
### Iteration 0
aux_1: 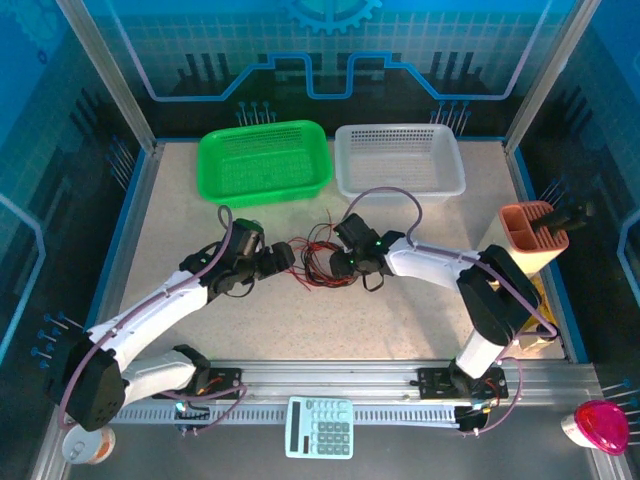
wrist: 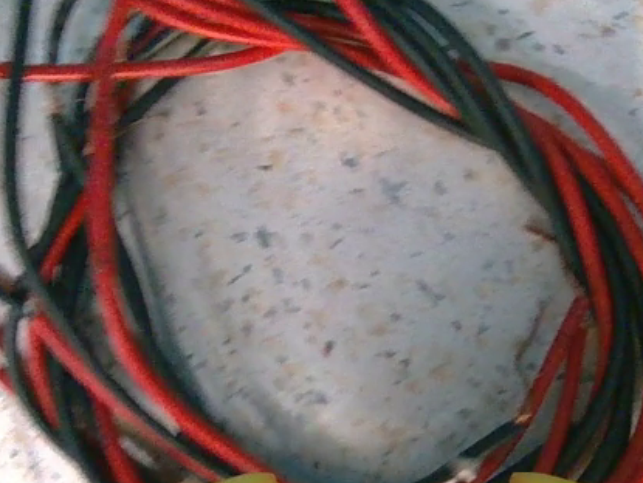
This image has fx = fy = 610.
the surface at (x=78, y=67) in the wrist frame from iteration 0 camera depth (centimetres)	12.9

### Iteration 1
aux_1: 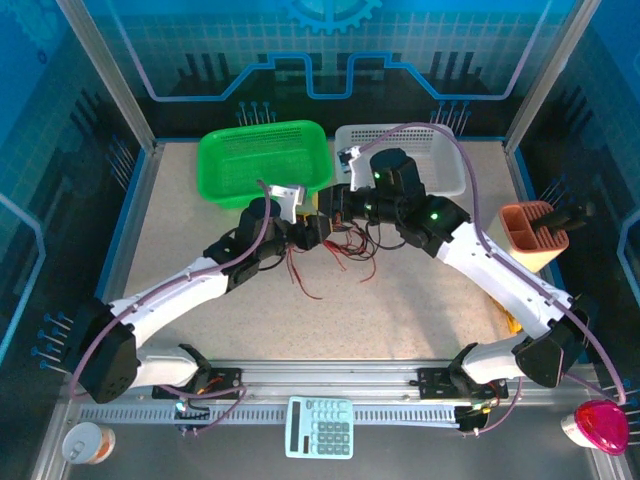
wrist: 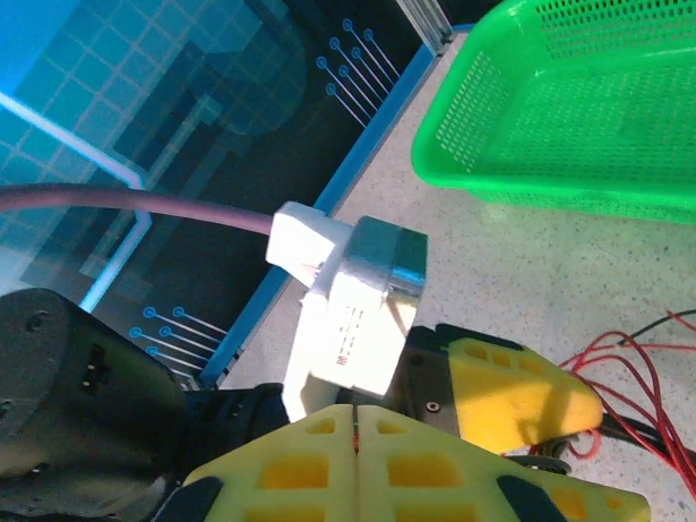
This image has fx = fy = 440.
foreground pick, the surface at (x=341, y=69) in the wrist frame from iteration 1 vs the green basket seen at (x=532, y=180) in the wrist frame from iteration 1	green basket seen at (x=532, y=180) in the wrist frame from iteration 1
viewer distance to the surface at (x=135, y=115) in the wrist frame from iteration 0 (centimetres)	14.9
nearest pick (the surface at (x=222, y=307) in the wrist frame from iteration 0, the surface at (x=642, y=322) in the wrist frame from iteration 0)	surface at (x=642, y=322) in the wrist frame from iteration 0
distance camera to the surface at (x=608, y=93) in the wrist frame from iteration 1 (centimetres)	48.0
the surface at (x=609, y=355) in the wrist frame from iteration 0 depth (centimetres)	11.0
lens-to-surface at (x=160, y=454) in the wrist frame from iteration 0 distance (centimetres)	14.6
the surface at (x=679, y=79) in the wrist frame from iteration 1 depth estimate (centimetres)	43.5
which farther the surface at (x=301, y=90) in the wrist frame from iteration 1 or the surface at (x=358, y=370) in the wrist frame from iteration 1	surface at (x=301, y=90) in the wrist frame from iteration 1
